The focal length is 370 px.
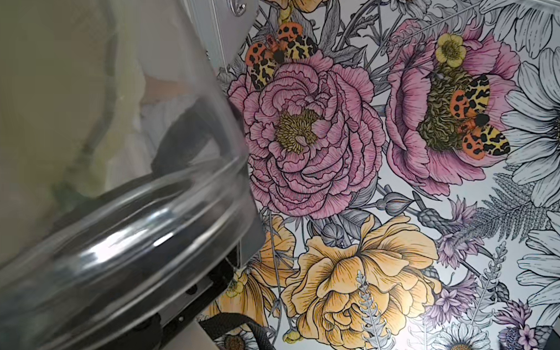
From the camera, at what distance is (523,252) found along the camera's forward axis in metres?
0.77

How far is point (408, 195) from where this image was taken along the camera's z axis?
0.79 metres

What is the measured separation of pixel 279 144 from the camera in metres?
0.82

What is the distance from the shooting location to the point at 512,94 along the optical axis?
716 mm

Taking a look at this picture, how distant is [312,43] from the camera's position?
77.4 cm

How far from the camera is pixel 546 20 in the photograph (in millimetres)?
684

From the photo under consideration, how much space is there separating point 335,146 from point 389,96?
0.492 ft

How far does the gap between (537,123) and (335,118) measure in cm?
41.1

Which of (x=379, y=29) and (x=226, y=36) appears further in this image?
(x=379, y=29)

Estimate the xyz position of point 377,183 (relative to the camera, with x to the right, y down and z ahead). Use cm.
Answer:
(21.4, 1.7, 79.8)

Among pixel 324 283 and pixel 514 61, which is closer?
pixel 514 61

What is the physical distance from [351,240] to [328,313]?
18.0 cm

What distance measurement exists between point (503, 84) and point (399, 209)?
31.8 cm

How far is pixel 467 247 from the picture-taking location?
0.79 m

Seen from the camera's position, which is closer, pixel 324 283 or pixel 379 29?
pixel 379 29

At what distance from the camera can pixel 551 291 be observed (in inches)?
30.39

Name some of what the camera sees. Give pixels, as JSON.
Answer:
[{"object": "jar", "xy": [87, 249]}]

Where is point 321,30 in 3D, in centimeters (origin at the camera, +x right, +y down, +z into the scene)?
(8.9, -28.2, 76.7)
